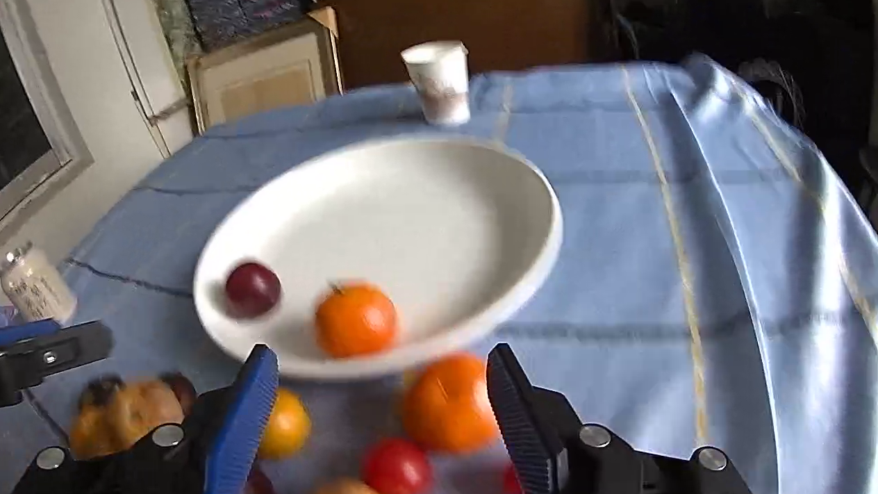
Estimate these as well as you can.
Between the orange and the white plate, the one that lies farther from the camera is the white plate.
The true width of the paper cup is 6.4 cm.
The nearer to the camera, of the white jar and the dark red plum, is the dark red plum.
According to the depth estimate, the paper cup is 45.5 cm from the camera.
